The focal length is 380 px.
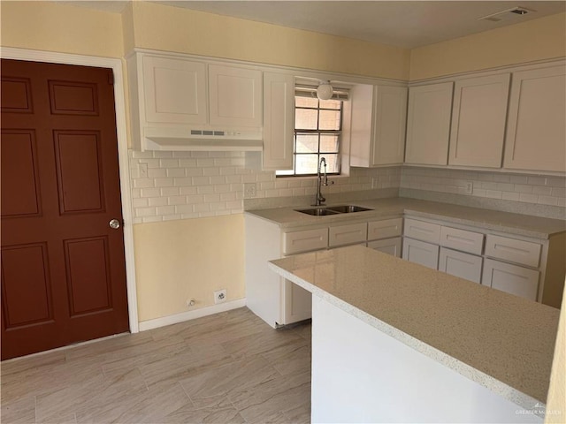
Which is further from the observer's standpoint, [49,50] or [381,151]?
[381,151]

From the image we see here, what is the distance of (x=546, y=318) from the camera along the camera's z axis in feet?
4.14

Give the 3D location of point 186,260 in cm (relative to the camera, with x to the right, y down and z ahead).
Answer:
(-85, 42, 335)

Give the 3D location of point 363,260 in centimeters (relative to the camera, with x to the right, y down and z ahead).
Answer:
(40, 24, 191)

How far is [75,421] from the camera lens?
221cm

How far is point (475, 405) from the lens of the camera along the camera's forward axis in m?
1.16

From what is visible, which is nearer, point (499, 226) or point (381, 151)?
point (499, 226)

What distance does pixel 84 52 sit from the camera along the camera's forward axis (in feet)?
9.08

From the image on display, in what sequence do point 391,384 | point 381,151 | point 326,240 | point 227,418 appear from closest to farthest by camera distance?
1. point 391,384
2. point 227,418
3. point 326,240
4. point 381,151

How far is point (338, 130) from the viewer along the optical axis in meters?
4.09

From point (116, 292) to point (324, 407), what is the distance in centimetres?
206

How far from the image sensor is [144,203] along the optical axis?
310cm

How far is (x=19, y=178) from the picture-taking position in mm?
2678

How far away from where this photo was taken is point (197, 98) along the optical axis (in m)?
2.90

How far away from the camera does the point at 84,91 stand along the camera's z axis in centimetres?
282

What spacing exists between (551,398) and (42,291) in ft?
10.6

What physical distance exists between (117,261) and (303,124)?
2154 mm

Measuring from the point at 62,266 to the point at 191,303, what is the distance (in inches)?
42.6

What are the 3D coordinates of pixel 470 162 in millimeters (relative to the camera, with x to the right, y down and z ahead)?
(1715, -450, 3492)

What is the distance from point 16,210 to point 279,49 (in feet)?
7.80

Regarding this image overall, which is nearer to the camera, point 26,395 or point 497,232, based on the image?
point 26,395

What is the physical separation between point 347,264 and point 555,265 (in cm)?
203

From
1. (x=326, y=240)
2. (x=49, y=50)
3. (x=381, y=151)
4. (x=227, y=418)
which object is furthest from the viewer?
(x=381, y=151)
